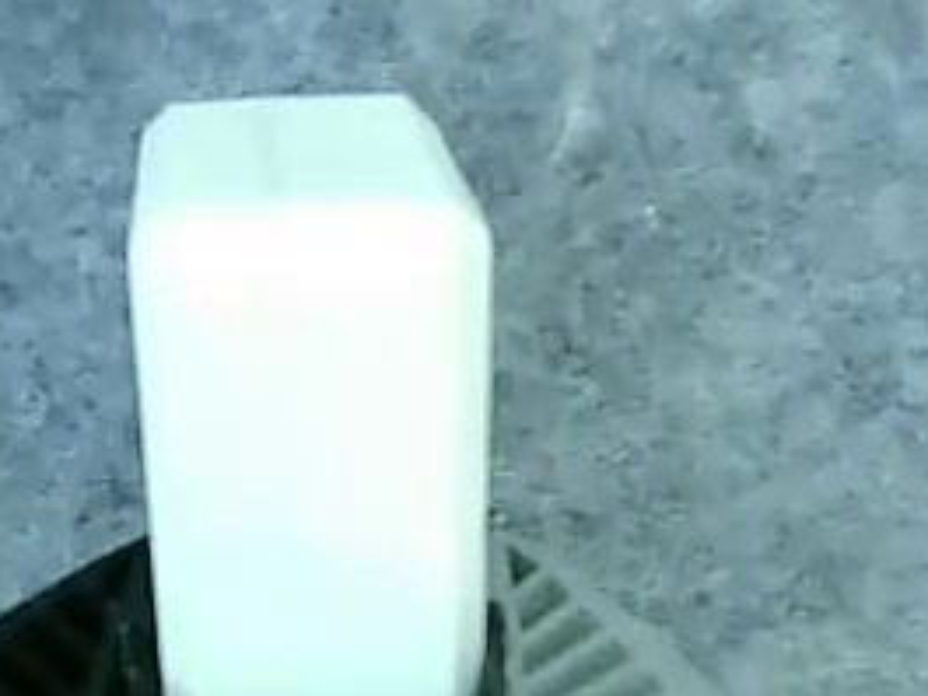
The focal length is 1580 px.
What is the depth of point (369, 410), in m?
0.10
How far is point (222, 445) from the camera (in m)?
0.10
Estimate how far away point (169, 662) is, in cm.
11.0
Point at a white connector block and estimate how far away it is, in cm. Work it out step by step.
Location: (306, 225)
Edges: (148, 491), (485, 491)
Size in the image = 485 - 148 = 337 px
Physical size: about 2.2 cm
Depth = focal length * physical size / size in the image = 1580 * 2.2 / 337 = 10.3 cm
